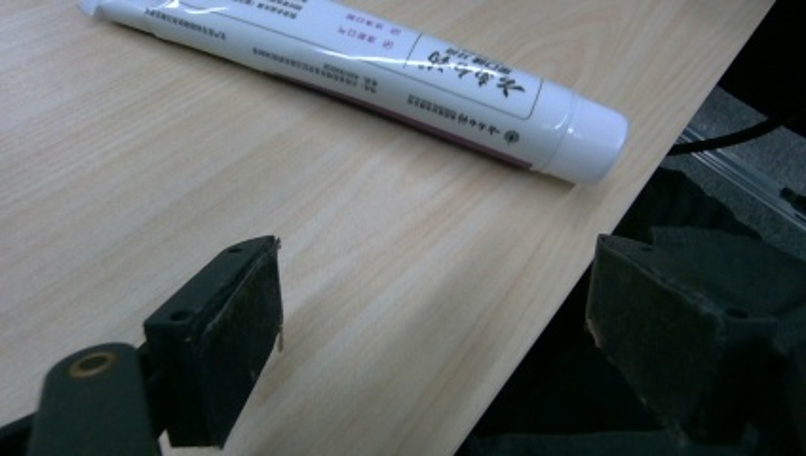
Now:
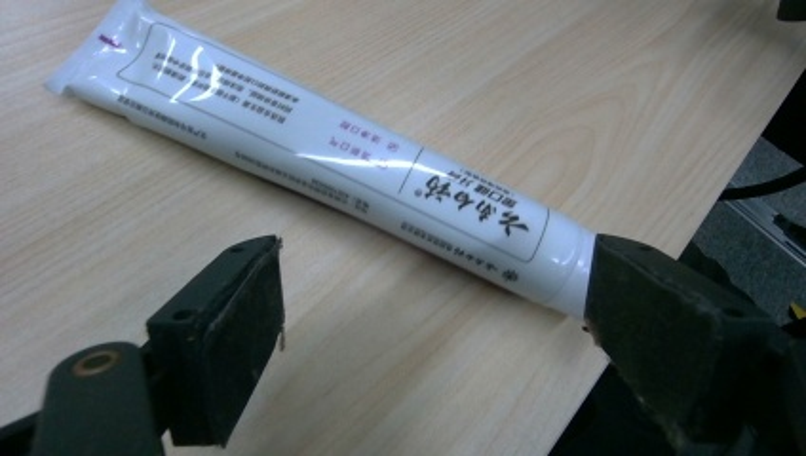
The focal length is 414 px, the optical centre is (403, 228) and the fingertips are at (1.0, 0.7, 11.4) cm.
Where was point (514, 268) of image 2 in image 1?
[514, 128]
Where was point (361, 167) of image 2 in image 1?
[368, 49]
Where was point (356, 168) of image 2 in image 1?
[363, 49]
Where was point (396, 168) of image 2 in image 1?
[399, 47]
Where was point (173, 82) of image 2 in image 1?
out of view
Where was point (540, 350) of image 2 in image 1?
[547, 218]
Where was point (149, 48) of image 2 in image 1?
out of view
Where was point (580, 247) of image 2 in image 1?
[572, 112]
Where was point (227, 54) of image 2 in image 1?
out of view
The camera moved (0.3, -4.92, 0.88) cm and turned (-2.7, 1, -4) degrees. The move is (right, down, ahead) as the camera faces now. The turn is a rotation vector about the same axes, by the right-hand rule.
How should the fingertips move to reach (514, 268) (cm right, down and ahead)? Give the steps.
Same point in image 1: (514, 128)
Lens distortion: small
Corrected for the turn = (514, 128) rotated by (2.7, -1, 4) degrees = (515, 115)
Parallax in y = 115 - 268 = -153 px
Pixels from centre = 115 - 228 = -113 px
Depth = (focal length * move down - pixels from centre * move ahead) / parallax = (414 * (-4.92) - (-113) * 0.88) / (-153) = (-2036.88 - (-99.44)) / (-153) = -1937.44 / (-153) = 12.7 cm
Right of the camera = (x - centre x) * depth / focal length = (514 - 403) * 12.7 / 414 = 3.4 cm
Down from the camera = (y - centre y) * depth / focal length = (268 - 228) * 12.7 / 414 = 1.2 cm
From the fingertips = (right, down, depth) - fingertips = (3.4, 1.2, 12.7) - (1.0, 0.7, 11.4) = (2.4, 0.5, 1.3) cm
Would the fingertips close on that exact spot? maybe
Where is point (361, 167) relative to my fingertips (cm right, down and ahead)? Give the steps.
Same point in image 1: (368, 49)
Lens distortion: small
Corrected for the turn = (368, 49) rotated by (2.7, -1, 4) degrees = (373, 23)
Parallax in y = 23 - 167 = -144 px
Pixels from centre = 23 - 228 = -205 px
Depth = (focal length * move down - pixels from centre * move ahead) / parallax = (414 * (-4.92) - (-205) * 0.88) / (-144) = (-2036.88 - (-180.4)) / (-144) = -1856.48 / (-144) = 12.9 cm
Right of the camera = (x - centre x) * depth / focal length = (361 - 403) * 12.9 / 414 = -1.3 cm
Down from the camera = (y - centre y) * depth / focal length = (167 - 228) * 12.9 / 414 = -1.9 cm
From the fingertips = (right, down, depth) - fingertips = (-1.3, -1.9, 12.9) - (1.0, 0.7, 11.4) = (-2.3, -2.6, 1.5) cm
Would the fingertips close on that exact spot? no
